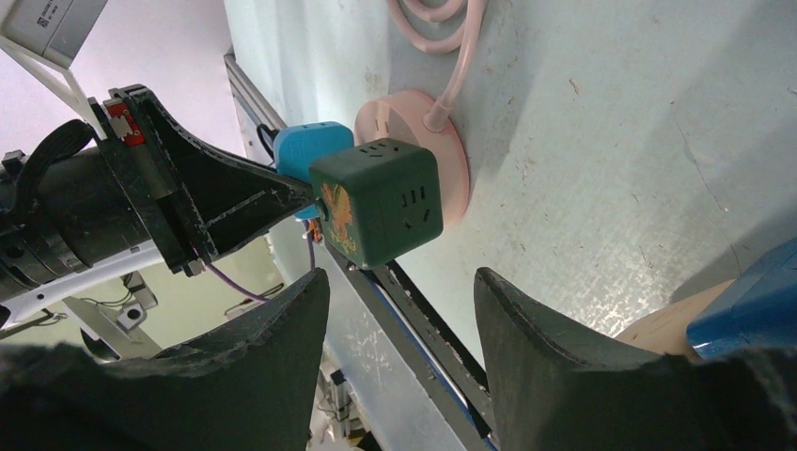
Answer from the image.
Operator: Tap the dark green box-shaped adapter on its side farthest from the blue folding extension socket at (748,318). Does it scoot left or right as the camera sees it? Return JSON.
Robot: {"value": "right"}
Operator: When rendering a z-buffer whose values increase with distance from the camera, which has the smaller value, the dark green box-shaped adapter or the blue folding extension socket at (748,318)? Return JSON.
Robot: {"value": "the blue folding extension socket"}
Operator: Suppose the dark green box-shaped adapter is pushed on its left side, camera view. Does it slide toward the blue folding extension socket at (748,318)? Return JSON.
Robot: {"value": "yes"}
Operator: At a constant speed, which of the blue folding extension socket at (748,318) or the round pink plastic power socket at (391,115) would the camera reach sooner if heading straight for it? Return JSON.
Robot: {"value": "the blue folding extension socket"}
